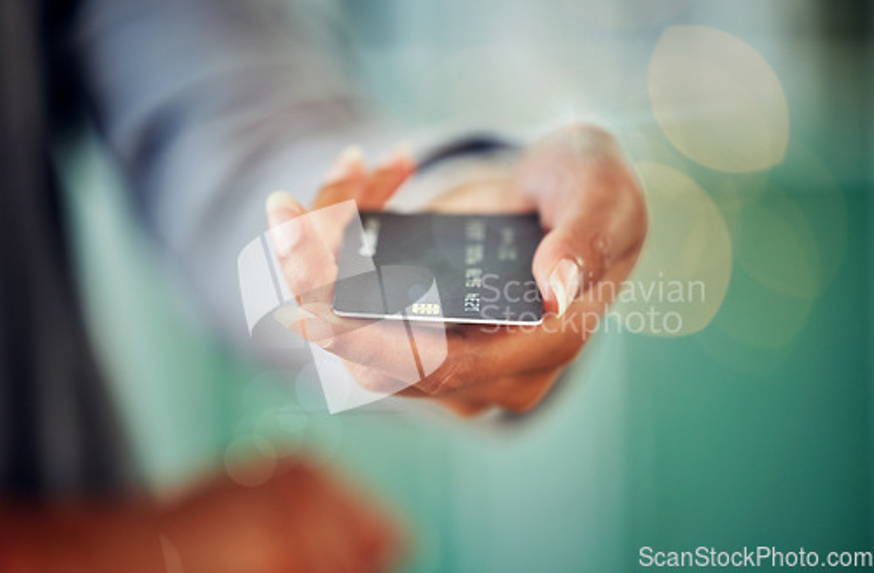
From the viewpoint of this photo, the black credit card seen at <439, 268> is 0.25 meters away.
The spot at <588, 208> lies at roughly 0.27 meters from the camera.
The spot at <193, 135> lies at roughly 0.35 meters from the camera.
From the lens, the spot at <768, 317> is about 0.31 meters away.
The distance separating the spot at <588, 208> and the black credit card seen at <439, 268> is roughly 0.05 meters.
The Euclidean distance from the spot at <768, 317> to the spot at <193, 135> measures 0.22 meters.
